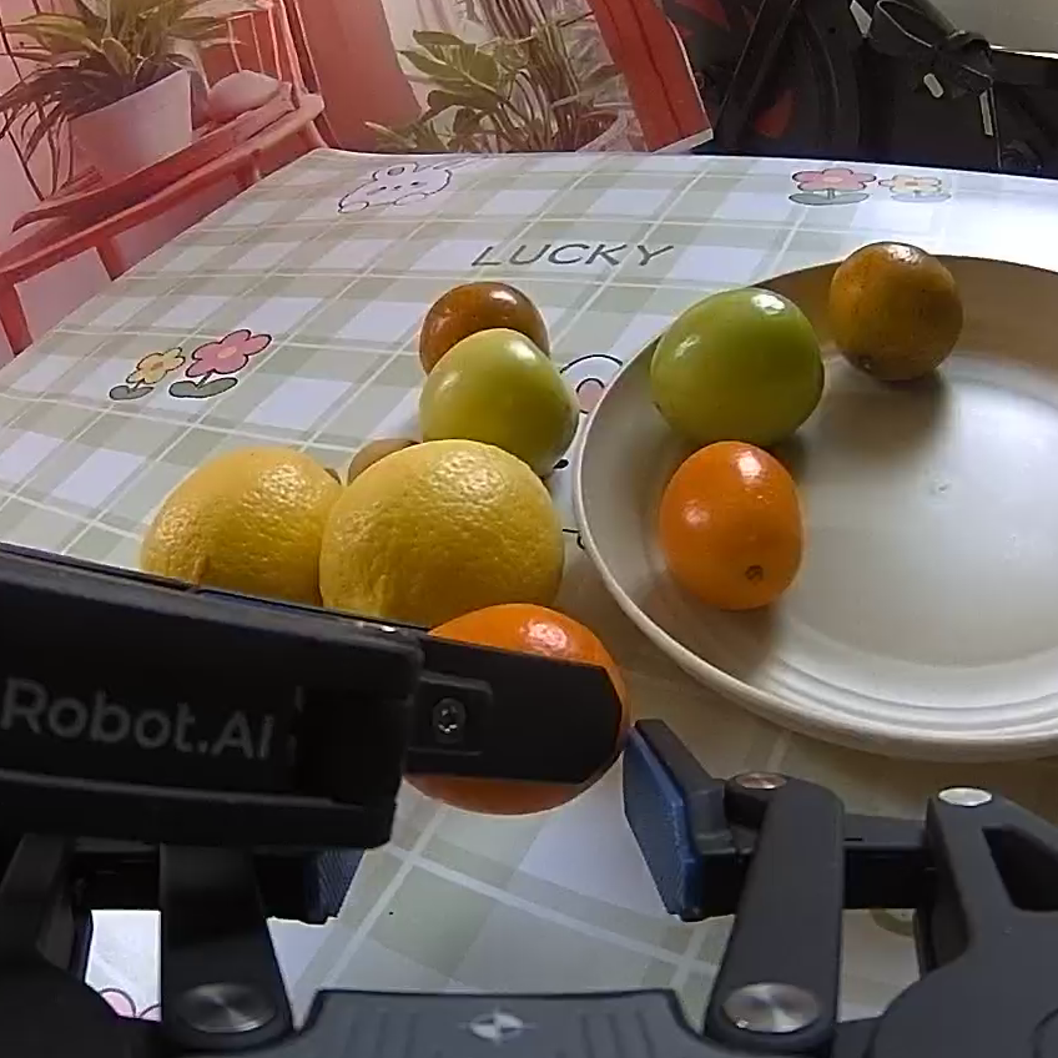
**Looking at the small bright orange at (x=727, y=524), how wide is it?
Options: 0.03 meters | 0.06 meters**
0.03 meters

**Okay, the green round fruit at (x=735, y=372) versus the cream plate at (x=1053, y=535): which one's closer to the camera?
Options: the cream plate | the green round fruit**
the cream plate

